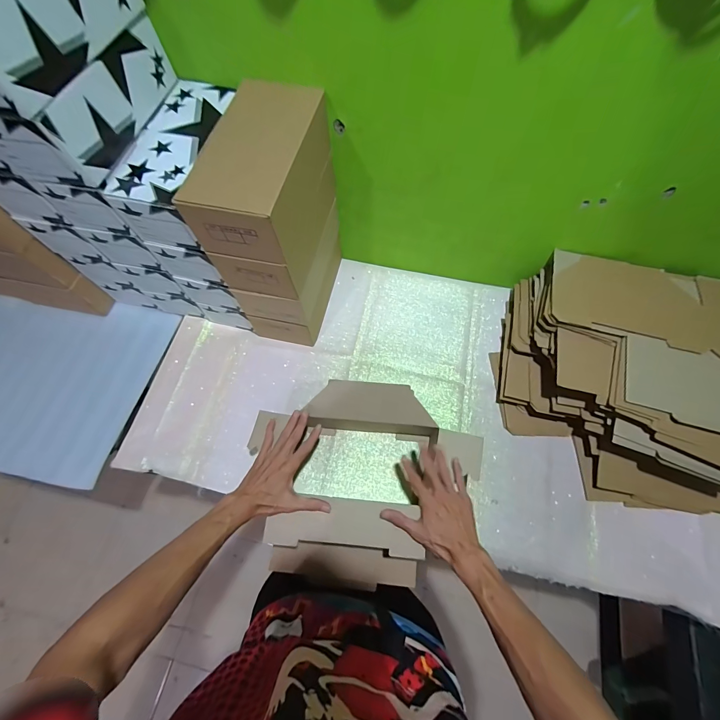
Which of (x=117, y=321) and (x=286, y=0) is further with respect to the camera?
(x=117, y=321)

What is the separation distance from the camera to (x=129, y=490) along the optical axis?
140.0 cm

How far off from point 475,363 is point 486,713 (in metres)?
1.285

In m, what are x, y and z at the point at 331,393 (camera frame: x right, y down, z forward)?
(-0.052, 0.062, 0.607)

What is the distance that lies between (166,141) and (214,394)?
0.489 metres

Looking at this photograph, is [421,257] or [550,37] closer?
[550,37]

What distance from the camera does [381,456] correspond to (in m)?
0.699

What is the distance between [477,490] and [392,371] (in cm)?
30.2

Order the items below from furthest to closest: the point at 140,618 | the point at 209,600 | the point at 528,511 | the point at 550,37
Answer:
the point at 209,600 > the point at 528,511 > the point at 550,37 > the point at 140,618

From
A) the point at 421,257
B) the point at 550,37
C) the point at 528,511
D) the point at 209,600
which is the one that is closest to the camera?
the point at 550,37

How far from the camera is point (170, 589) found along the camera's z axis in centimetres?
38.8

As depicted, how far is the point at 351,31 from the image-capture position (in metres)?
0.452

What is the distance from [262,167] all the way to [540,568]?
2.699 feet

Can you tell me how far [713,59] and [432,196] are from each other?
14.80 inches

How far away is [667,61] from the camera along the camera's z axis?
409mm

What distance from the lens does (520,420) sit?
718 mm

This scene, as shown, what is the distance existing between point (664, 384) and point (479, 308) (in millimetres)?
386

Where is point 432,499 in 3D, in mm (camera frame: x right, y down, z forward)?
(120, 230, 553)

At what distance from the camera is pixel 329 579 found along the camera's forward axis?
630 mm

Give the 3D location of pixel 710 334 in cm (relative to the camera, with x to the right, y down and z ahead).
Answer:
(64.4, -4.7, 61.4)

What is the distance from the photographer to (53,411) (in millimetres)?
735

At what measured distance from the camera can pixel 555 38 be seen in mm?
419

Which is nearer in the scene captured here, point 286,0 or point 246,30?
point 286,0
